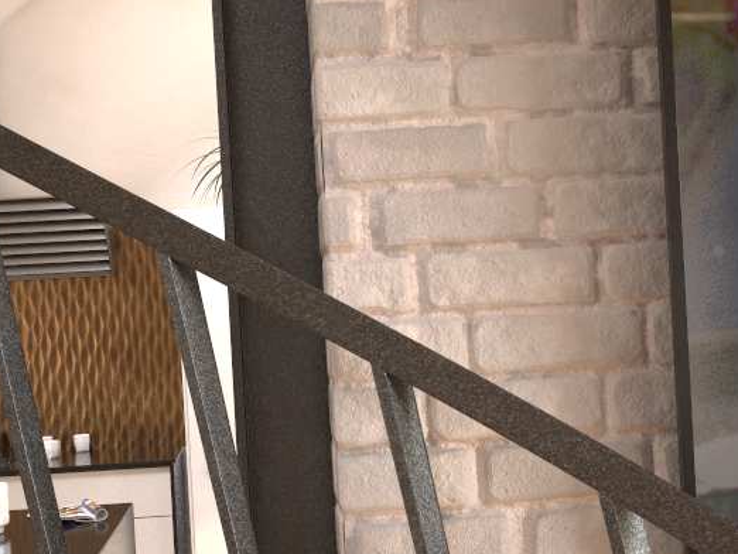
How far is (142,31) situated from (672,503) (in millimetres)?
5258

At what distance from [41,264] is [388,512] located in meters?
4.82

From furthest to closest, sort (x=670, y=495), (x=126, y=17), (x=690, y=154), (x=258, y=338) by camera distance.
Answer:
(x=126, y=17) > (x=258, y=338) > (x=690, y=154) > (x=670, y=495)

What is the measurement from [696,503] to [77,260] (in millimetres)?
5016

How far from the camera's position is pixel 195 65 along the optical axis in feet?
19.9

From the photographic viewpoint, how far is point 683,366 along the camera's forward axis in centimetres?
132

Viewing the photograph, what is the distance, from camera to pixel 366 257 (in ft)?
4.50

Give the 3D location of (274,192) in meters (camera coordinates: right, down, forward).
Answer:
(-0.11, -0.10, 1.52)

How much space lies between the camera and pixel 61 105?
6004 mm

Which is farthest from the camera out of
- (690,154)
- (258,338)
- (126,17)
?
(126,17)

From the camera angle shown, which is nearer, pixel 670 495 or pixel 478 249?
pixel 670 495

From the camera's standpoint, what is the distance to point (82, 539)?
367 cm

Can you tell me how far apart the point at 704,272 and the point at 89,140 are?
504 cm

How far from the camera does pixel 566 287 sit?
139 centimetres

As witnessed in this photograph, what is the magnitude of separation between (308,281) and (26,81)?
484cm

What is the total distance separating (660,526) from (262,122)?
2.21ft

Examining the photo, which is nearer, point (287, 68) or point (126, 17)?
point (287, 68)

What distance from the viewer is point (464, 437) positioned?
137 centimetres

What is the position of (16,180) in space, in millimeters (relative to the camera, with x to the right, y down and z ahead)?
(-1706, -469, 5978)

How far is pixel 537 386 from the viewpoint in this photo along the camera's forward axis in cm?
138

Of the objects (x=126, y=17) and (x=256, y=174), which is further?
(x=126, y=17)

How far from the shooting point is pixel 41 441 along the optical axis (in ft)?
4.28

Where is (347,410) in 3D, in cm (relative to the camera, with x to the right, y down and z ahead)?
(-2, 15, 136)
